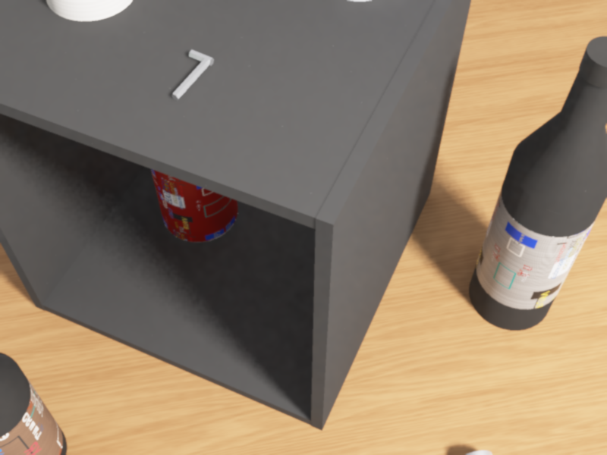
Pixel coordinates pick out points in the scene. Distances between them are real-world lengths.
Euclidean the spot at (327, 398)–the spot at (77, 328) ... 0.248 m
Euclidean the hex key at (194, 74)–the bottle at (546, 205) ... 0.271 m
Euclidean the spot at (495, 268)–the spot at (39, 364) ... 0.407 m
Euclidean the spot at (439, 116)–the spot at (294, 113) ... 0.240 m
front-most of the hex key at (194, 74), the bottle at (546, 205) ... the hex key
the spot at (495, 268) z-depth ... 0.670 m
more distant: the spot at (294, 113) or the spot at (327, 398) ... the spot at (327, 398)
